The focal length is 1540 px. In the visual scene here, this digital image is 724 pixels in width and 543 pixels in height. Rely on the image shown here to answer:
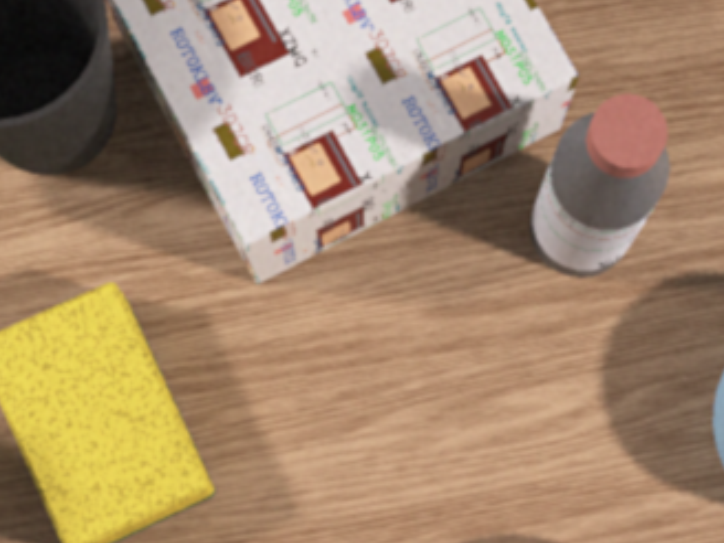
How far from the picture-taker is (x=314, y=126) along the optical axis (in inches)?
26.43

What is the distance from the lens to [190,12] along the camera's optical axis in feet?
2.24

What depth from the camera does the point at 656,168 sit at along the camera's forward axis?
616 mm

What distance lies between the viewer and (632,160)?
0.59 m

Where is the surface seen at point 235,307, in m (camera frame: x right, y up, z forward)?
(-0.059, -0.017, 0.726)

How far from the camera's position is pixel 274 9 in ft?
2.24

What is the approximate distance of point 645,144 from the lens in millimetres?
593

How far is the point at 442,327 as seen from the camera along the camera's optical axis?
0.72 m

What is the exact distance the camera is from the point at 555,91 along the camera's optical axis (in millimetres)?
680

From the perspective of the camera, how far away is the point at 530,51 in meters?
0.68
